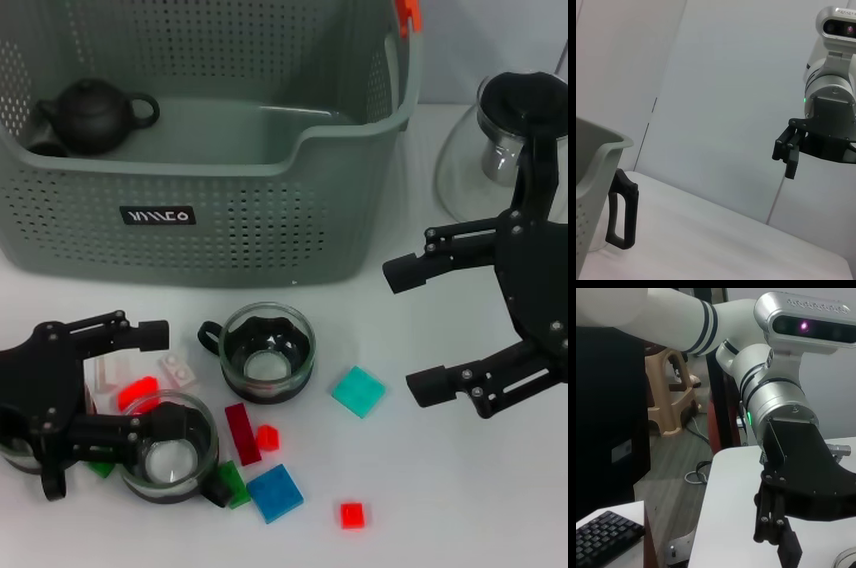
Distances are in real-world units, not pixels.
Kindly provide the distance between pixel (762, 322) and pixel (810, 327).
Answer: Looks like 0.04 m.
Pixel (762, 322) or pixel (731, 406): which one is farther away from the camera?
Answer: Pixel (731, 406) sits farther back.
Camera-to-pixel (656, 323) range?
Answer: About 0.47 m.
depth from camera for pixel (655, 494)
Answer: 2.12 m from the camera.
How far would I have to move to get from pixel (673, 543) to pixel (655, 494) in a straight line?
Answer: Somewhere around 0.37 m.
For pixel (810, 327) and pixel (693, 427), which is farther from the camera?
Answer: Pixel (693, 427).
